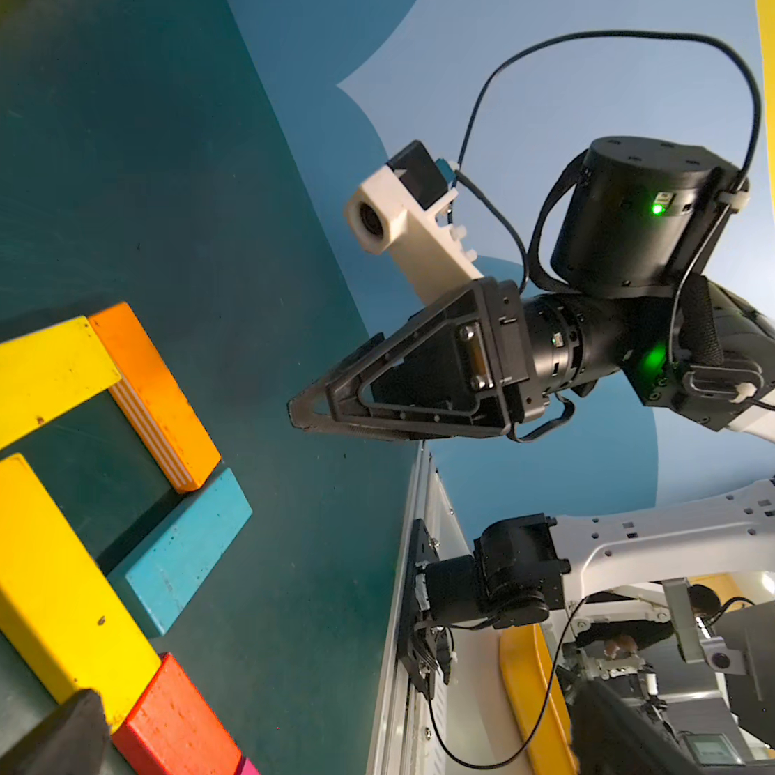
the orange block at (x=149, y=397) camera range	21.1 cm
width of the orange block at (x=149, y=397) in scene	2.7 cm
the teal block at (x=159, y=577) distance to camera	18.8 cm
